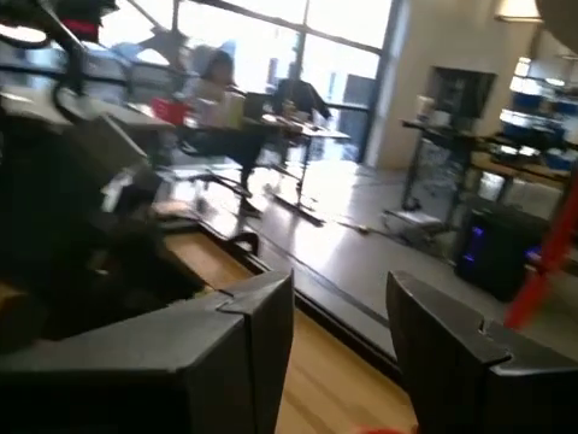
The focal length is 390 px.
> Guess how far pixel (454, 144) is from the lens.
The camera is 320.3 centimeters from pixel (454, 144).
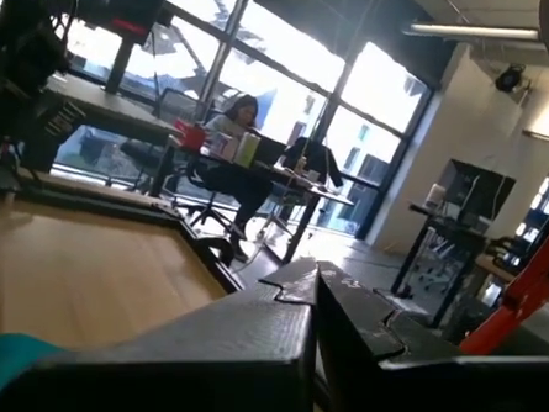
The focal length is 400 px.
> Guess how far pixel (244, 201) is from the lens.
The camera is 319.0 centimeters from pixel (244, 201).
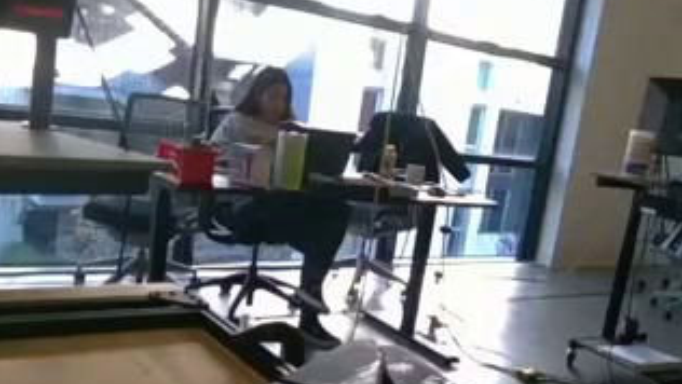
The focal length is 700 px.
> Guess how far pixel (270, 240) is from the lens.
The camera is 311.5 centimeters from pixel (270, 240).
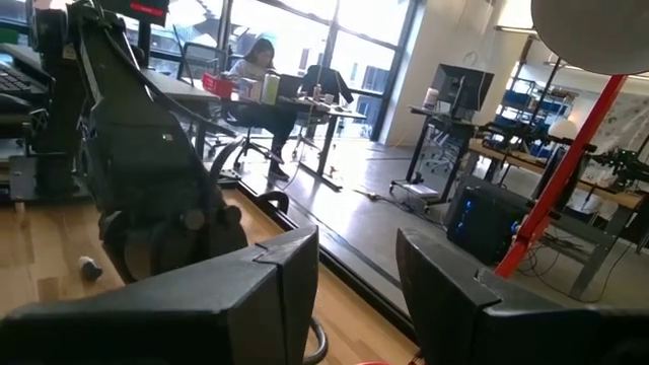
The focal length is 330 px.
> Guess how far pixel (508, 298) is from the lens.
The camera is 6.0 centimeters from pixel (508, 298).
